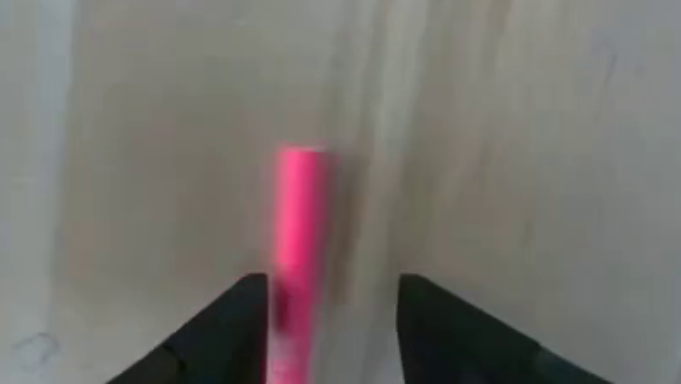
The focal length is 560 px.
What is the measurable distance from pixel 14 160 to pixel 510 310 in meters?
0.103

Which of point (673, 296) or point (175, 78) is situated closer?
point (175, 78)

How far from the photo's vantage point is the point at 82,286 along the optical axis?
0.106 metres

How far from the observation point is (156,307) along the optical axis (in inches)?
4.29

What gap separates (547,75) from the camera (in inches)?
4.36

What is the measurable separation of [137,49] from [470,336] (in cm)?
7.4

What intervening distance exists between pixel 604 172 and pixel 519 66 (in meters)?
0.028

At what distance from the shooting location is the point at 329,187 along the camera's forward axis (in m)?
0.109

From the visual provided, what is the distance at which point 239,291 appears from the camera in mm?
94

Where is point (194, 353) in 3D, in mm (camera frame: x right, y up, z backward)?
(-19, -21, -70)

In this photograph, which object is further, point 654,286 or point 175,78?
point 654,286

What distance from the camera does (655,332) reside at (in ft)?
0.411

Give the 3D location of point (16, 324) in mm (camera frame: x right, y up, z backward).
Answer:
(-65, -27, -107)

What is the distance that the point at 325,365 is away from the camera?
4.53 inches

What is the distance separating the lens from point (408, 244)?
113mm

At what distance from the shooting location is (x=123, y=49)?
99mm

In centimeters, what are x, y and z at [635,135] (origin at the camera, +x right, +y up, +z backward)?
(5.8, 1.1, -11.5)

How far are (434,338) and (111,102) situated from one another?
7.0cm

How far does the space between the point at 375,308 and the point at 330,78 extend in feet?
0.152

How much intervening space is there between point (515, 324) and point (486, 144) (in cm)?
3.9
